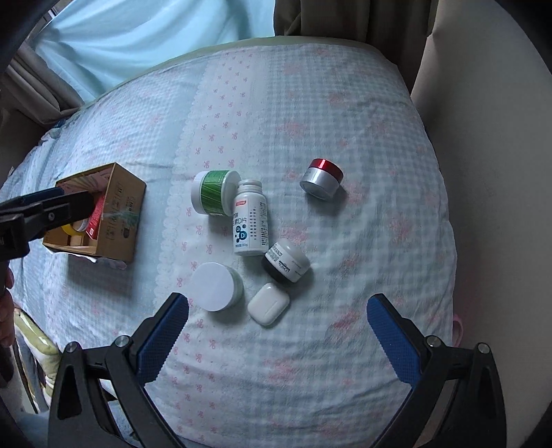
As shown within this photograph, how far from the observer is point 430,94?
1.364ft

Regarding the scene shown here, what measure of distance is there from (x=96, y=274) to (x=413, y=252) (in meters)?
0.600

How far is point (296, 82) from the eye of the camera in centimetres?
35.2

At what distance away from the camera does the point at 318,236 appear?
290mm

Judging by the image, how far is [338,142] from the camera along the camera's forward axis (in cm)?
31.1

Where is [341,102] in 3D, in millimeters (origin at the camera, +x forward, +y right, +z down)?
(327, 122, -251)

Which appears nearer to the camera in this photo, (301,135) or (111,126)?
(301,135)

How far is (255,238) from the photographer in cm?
26.2

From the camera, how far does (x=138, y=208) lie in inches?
12.45

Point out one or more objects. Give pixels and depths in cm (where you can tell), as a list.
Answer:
- green-labelled jar (214, 193): 25.6 cm
- light blue curtain (138, 41)
- white vitamin bottle (250, 221): 26.4 cm
- red-lidded silver jar (323, 178): 26.6 cm
- pale blue checked quilt (362, 121): 31.3 cm
- white earbud case (268, 303): 27.1 cm

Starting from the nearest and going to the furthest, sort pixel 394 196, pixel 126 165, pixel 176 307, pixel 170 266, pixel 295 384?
pixel 176 307 < pixel 295 384 < pixel 394 196 < pixel 170 266 < pixel 126 165

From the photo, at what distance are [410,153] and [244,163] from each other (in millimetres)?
285

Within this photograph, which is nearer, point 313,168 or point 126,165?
point 313,168

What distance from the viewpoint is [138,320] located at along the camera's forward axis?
299mm

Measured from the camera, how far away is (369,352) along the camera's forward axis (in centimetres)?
23.9

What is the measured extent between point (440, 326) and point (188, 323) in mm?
391

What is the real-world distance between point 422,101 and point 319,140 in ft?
1.757

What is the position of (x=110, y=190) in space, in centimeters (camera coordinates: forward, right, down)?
(24.6, -25.6, -7.1)
